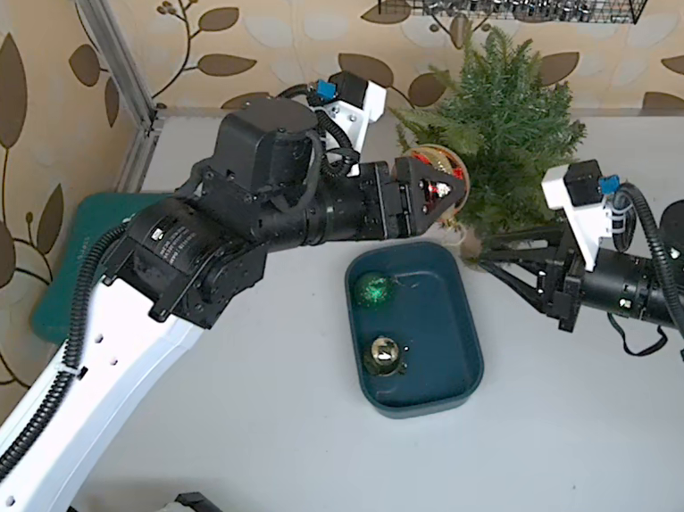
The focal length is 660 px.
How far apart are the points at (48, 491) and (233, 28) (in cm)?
86.4
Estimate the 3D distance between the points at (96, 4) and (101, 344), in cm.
82.8
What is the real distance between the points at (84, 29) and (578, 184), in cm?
90.2
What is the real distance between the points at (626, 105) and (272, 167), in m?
0.947
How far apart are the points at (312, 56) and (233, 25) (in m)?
0.143
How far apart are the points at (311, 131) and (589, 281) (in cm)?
28.9
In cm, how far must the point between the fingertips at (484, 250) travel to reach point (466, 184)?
7.4
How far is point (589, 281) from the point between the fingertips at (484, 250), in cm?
11.0
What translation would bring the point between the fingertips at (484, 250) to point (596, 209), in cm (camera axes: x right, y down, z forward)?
8.6, -4.5, -9.0
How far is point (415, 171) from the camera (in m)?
0.547
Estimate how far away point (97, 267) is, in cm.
43.5
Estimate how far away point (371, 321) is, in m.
0.951
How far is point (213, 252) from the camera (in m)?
0.427
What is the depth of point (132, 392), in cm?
42.2
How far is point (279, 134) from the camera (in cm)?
45.5
